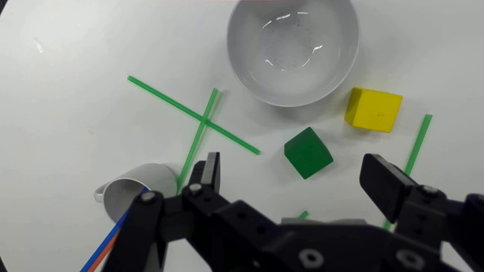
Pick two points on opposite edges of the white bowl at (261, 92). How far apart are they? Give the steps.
Actual size ≈ 15.2 cm
Opposite edges: (228, 53), (357, 53)
Size in pixels = 357 − 228 = 129 px
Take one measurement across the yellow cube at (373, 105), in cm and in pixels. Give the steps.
Actual size ≈ 5.0 cm
Opposite edges: (369, 129), (377, 91)
Size in pixels = √((377 − 369)² + (129 − 91)²) = 39 px
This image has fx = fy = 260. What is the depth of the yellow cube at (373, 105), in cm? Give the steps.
Depth = focal length × actual size / size in pixels = 260 × 5.0 / 39 = 33.3 cm
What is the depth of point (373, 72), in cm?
36.7
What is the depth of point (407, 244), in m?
0.074
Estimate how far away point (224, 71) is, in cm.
40.2
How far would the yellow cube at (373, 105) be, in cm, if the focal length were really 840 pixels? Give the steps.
Depth = focal length × actual size / size in pixels = 840 × 5.0 / 39 = 107.7 cm
